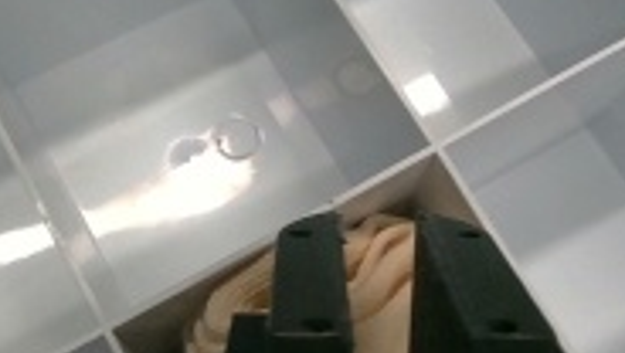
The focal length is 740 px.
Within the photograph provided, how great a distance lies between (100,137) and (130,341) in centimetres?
7.4

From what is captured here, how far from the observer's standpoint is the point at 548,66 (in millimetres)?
193

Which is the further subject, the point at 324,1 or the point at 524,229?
the point at 524,229

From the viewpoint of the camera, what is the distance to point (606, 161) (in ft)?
0.611

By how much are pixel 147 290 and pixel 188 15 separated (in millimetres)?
72

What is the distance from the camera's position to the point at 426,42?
0.196m

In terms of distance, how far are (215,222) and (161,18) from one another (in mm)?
56

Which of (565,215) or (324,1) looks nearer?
(324,1)

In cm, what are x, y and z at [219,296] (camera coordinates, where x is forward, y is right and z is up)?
(11.7, -1.5, -1.9)

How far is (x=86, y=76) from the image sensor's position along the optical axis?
0.606ft

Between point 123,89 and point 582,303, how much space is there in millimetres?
122

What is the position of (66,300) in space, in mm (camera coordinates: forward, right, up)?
(165, -56, -28)

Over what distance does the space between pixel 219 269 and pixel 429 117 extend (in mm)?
90

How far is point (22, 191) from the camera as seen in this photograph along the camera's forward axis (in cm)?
17.3

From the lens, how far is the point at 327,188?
0.585 feet

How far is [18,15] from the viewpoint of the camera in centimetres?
16.2

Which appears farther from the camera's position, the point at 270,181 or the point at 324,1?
the point at 270,181

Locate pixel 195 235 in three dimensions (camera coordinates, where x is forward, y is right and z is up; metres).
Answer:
(0.172, -0.027, -0.014)

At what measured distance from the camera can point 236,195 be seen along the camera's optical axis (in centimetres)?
17.6

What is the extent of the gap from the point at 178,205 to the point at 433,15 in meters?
0.084

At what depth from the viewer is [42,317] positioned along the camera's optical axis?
6.43 inches
